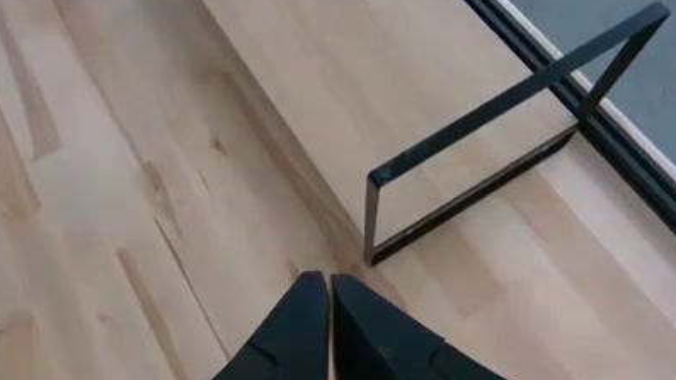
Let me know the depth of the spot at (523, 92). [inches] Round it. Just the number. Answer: 13
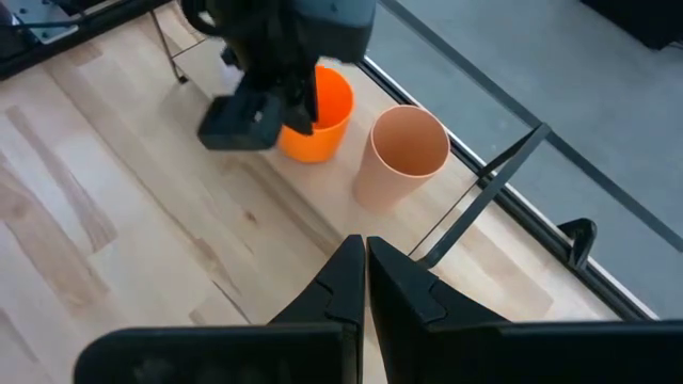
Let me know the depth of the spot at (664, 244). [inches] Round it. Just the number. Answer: 60
